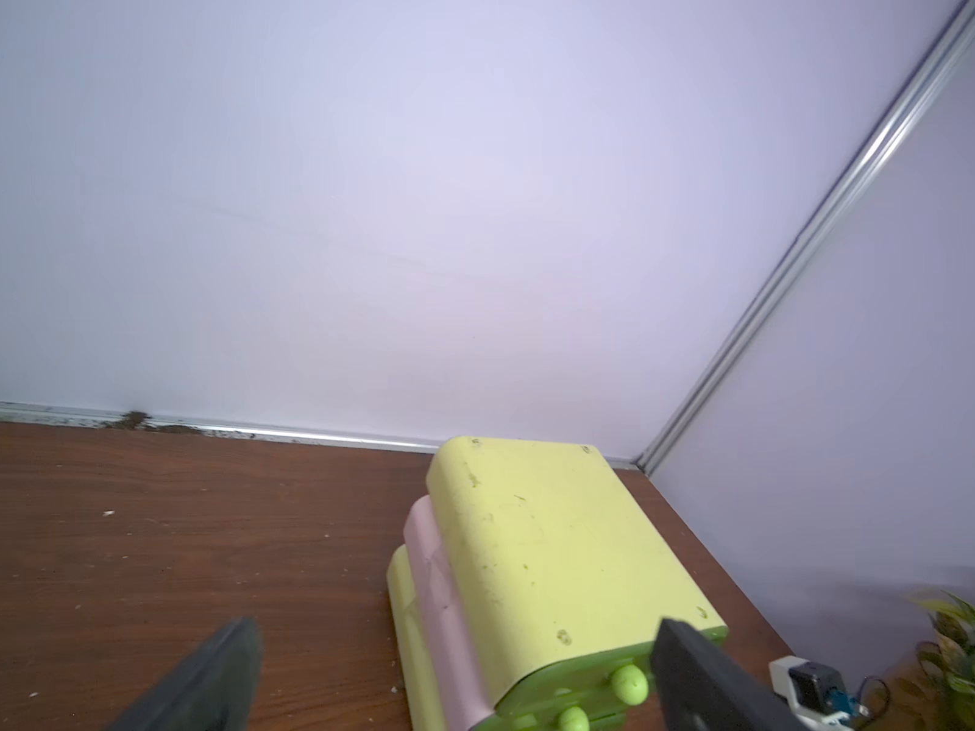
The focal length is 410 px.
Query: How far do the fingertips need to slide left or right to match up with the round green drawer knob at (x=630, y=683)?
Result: 12.6 centimetres right
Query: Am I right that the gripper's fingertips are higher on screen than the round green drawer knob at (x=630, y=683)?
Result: Yes
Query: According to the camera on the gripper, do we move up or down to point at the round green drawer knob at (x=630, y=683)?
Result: Down
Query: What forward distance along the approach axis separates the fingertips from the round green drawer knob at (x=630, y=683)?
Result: 10.5 centimetres
